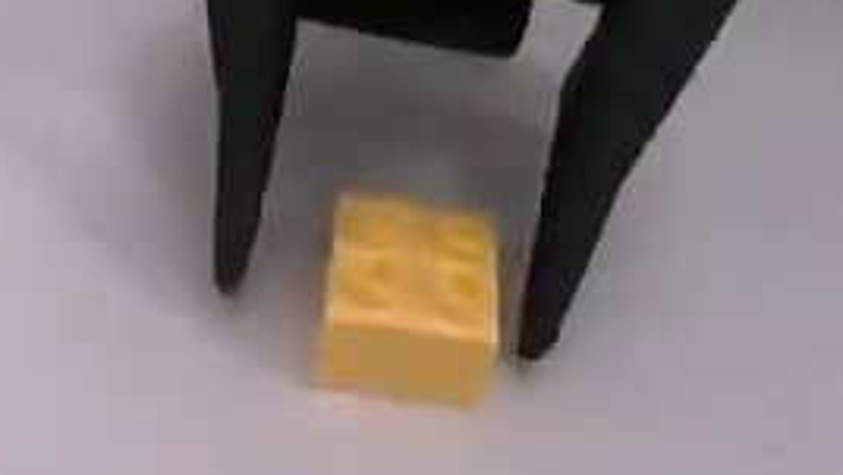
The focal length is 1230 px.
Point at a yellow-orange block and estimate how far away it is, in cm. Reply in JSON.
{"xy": [407, 312], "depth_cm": 22.3}
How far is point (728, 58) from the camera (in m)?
0.332
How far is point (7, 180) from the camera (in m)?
0.262
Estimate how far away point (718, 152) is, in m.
0.303
